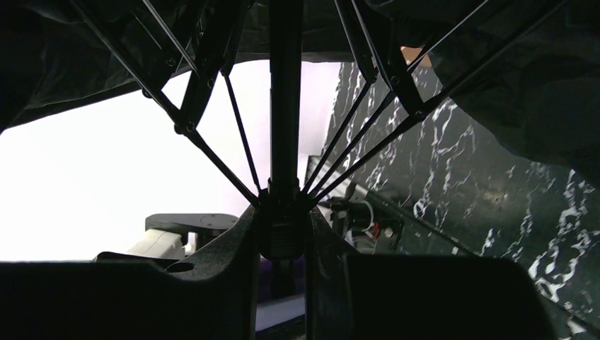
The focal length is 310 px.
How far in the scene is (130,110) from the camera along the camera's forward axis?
0.700m

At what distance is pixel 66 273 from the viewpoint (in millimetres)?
33

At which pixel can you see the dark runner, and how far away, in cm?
[283,229], 13.5 cm

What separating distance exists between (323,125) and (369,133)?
0.734ft

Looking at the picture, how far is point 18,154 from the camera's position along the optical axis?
65.0 centimetres

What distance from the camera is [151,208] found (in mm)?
799

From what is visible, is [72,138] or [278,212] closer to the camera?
[278,212]

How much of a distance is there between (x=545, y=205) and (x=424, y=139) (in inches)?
8.50

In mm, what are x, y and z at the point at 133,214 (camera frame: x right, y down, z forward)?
(-431, 108, 786)

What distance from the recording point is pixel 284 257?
13.9 centimetres

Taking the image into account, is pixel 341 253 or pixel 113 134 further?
pixel 113 134

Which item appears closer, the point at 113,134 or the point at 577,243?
the point at 577,243

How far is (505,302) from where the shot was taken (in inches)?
1.22

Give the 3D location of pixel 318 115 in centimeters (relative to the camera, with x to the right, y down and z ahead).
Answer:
(5.3, -16.9, 89.6)

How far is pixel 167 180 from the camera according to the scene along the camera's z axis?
0.788m

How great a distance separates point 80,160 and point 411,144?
72.6cm

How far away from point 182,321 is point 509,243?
48.0cm

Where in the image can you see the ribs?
(212, 151)

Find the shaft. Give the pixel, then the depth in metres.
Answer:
(286, 92), 0.113 metres

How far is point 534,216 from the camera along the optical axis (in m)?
0.388
